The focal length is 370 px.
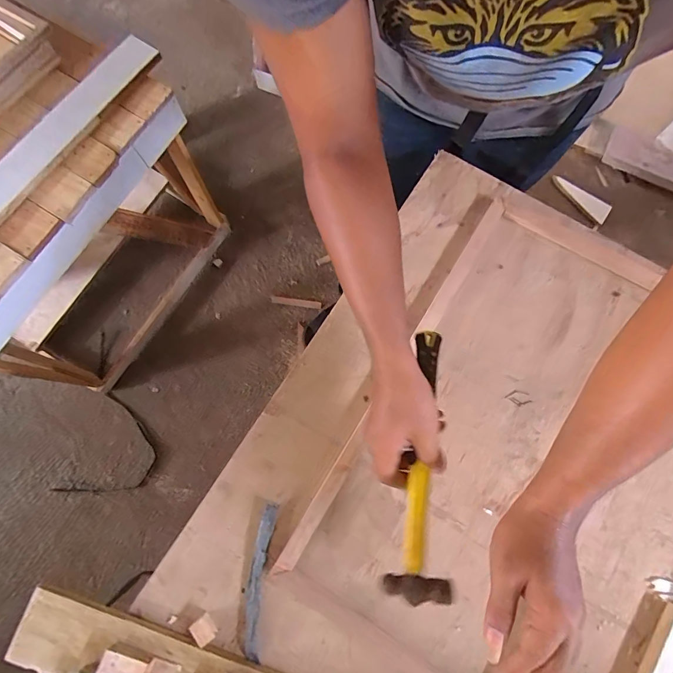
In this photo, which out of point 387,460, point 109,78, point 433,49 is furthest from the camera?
point 109,78

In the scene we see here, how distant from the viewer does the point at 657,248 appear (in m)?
1.366

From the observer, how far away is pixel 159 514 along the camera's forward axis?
4.000ft

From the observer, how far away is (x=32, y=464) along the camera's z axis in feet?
3.858

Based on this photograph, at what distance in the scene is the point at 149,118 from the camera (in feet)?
2.618

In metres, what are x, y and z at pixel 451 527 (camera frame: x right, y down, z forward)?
(0.151, 0.252, 0.483)

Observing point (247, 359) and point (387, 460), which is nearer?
point (387, 460)

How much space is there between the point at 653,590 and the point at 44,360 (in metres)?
1.449

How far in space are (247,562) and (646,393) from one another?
470 mm

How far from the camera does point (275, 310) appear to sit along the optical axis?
137.7 centimetres

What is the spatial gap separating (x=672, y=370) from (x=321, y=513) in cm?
39.4

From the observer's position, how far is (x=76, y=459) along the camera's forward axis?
121.2 centimetres

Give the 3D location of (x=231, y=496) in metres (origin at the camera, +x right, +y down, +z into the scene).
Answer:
(-0.138, 0.212, 0.485)

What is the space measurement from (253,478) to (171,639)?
20.7 centimetres

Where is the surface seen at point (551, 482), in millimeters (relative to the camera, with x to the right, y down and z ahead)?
(194, 132, 329)

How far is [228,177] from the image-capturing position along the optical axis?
55.41 inches

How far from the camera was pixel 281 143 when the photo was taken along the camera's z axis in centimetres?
143.7

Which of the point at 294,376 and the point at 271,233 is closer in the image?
the point at 294,376

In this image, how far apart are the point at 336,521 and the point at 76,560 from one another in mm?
1178

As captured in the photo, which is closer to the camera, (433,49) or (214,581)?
(433,49)

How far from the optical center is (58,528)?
3.842 feet

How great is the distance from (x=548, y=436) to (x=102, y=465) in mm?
1317

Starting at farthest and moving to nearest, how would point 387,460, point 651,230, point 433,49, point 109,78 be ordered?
point 651,230 > point 109,78 > point 387,460 > point 433,49
